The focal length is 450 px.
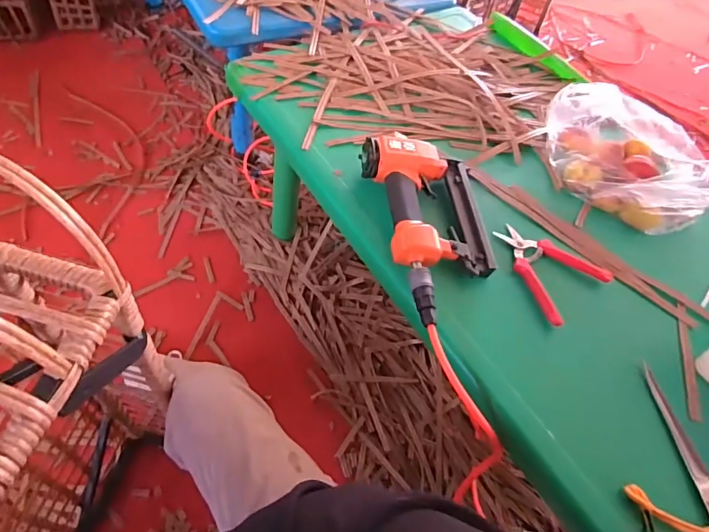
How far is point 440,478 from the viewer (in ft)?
3.045

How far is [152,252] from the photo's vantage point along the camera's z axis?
1074 mm

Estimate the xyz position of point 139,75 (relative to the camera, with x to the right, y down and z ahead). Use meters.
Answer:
(-0.723, -0.637, 1.436)

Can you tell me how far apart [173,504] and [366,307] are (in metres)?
0.545

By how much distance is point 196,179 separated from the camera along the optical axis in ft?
4.003

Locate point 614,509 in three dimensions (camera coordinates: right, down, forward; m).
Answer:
(0.257, 0.240, 0.486)

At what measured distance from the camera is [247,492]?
0.485m

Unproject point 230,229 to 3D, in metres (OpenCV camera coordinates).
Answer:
(-0.324, -0.096, 1.157)

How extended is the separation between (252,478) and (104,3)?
6.074 feet

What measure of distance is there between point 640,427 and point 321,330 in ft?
2.098

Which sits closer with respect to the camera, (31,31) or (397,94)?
(397,94)

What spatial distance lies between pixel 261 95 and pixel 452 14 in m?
0.538

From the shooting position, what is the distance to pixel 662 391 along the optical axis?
56.6 cm

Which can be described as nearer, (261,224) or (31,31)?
(261,224)

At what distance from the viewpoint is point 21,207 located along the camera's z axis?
109.4cm

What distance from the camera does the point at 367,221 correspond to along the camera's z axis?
0.652m

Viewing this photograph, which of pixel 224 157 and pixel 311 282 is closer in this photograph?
pixel 311 282

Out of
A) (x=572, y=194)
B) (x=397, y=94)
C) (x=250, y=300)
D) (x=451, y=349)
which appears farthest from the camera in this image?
(x=250, y=300)

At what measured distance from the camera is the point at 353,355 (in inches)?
40.14

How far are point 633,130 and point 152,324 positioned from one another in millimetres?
995

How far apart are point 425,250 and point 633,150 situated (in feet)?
1.404

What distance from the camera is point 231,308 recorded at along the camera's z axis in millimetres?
1032

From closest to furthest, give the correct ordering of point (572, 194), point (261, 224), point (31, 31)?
1. point (572, 194)
2. point (261, 224)
3. point (31, 31)
